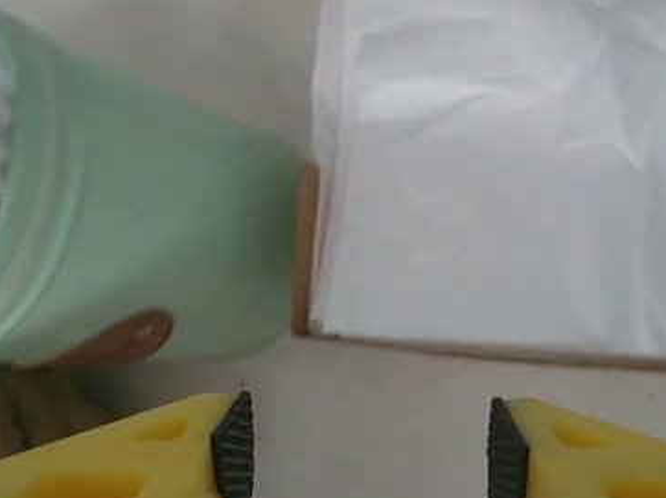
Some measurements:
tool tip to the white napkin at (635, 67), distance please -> The Euclidean distance from the gripper fingertips to the white napkin at (635, 67) is 16.6 centimetres.
